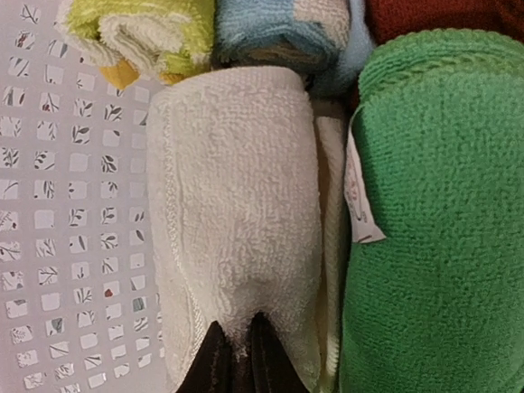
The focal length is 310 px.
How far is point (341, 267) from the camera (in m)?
0.089
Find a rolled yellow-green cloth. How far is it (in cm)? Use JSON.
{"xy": [140, 9], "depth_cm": 7.3}
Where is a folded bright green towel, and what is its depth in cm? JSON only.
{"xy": [442, 230], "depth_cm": 5.0}
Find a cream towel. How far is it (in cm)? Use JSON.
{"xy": [235, 211], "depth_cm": 8.2}
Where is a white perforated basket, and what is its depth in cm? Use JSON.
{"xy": [35, 186], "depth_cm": 9.0}
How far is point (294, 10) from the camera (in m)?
0.077
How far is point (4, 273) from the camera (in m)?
0.078
